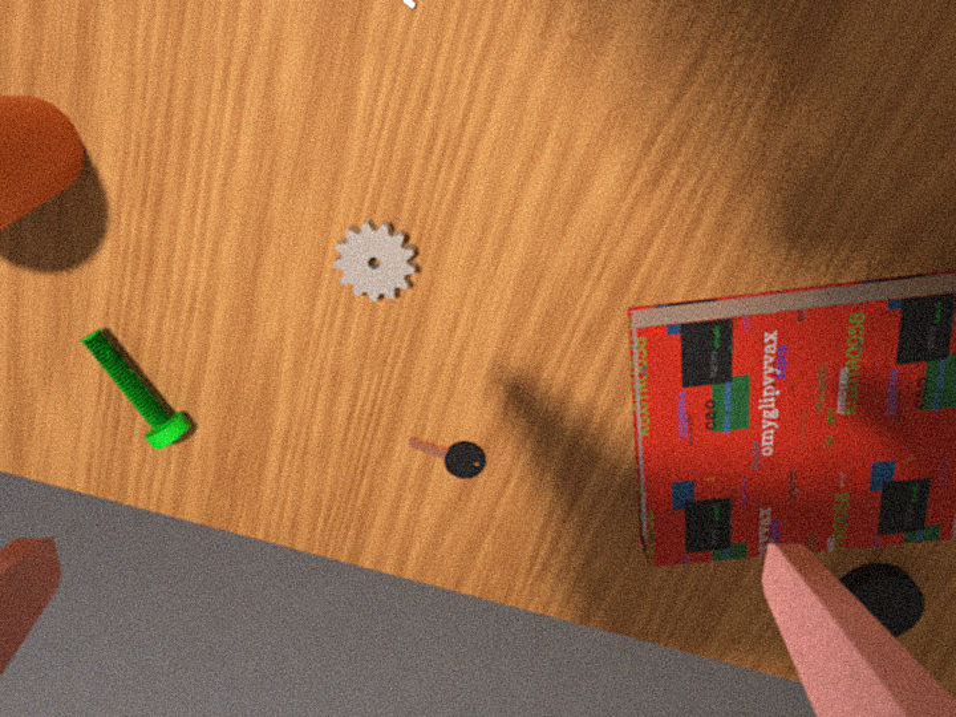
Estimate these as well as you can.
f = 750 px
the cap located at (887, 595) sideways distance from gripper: Right by 254 millimetres.
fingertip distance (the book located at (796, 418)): 321 millimetres.
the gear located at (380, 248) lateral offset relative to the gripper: Left by 39 millimetres.
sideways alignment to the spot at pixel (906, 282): Right by 224 millimetres.
